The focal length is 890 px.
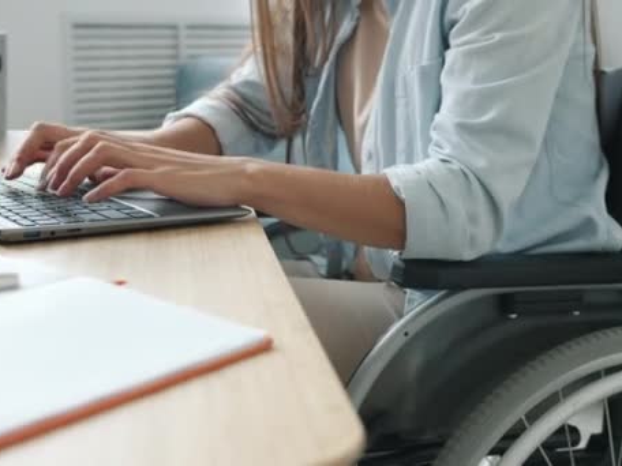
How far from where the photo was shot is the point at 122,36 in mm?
2836

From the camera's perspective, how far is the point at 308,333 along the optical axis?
481mm

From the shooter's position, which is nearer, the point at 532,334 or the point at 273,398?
the point at 273,398

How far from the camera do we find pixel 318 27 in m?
1.16

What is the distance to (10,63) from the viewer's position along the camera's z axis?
105 inches

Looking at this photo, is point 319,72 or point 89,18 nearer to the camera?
point 319,72

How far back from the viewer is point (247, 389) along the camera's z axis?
40 centimetres

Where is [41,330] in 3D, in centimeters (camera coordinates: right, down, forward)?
(-14, 5, 46)

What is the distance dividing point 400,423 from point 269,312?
15.8 inches

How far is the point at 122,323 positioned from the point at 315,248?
0.85 metres

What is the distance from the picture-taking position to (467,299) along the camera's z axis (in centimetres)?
80

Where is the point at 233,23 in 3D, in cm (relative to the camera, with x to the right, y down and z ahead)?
(-26, -71, 304)

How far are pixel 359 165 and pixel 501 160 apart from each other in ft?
1.37

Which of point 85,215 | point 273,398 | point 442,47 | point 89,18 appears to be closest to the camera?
point 273,398

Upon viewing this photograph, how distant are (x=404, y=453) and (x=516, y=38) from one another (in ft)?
1.35

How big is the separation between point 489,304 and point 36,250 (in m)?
0.41

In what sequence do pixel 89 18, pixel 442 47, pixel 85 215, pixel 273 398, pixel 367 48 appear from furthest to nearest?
pixel 89 18
pixel 367 48
pixel 442 47
pixel 85 215
pixel 273 398

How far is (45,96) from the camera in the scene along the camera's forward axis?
2749 millimetres

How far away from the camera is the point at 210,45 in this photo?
119 inches

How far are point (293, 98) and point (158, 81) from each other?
6.00 feet

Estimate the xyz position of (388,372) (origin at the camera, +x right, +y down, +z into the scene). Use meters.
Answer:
(0.07, 0.13, 0.83)

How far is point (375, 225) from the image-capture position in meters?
0.78
